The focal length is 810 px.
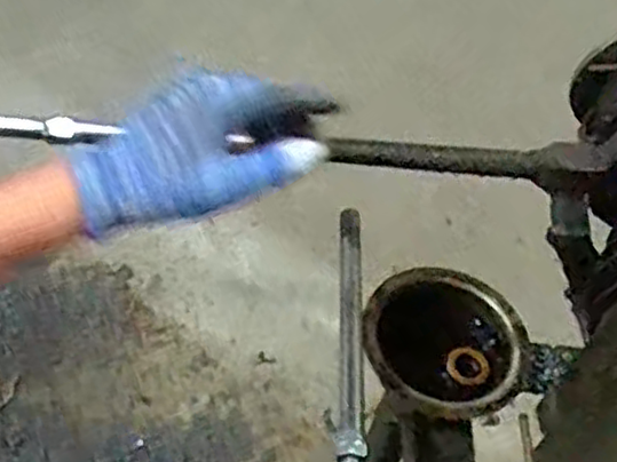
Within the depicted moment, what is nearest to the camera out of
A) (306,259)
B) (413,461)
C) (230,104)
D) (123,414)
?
(230,104)

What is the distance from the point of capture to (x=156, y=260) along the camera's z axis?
1.515 meters

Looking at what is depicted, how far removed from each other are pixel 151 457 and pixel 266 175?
3.519ft

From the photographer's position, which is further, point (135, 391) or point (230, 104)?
point (135, 391)

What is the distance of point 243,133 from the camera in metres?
0.417

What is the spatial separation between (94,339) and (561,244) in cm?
104.7

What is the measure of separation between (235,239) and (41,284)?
36.9 cm

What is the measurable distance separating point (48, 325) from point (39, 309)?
0.113ft

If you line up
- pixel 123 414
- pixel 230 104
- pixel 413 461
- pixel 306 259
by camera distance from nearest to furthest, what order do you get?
pixel 230 104 → pixel 413 461 → pixel 123 414 → pixel 306 259

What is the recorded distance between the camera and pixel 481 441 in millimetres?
638

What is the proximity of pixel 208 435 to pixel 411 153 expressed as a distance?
3.249ft

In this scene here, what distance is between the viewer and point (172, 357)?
1.467 meters

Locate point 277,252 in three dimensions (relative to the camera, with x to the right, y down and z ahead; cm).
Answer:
(-6.1, 4.1, 157.2)

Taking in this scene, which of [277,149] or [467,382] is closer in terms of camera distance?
[277,149]

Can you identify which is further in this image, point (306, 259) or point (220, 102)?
point (306, 259)

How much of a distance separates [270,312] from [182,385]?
24.4 centimetres

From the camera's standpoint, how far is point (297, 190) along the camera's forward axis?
151.6cm

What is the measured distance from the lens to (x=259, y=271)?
1575mm

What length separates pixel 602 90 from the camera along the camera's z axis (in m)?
0.601

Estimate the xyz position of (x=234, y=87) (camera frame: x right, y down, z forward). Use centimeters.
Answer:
(-3.7, -7.1, 39.4)

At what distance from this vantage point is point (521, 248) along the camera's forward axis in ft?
6.065

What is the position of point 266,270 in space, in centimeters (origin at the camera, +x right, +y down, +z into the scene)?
(-8.4, 7.8, 157.8)

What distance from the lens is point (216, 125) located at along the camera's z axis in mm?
407
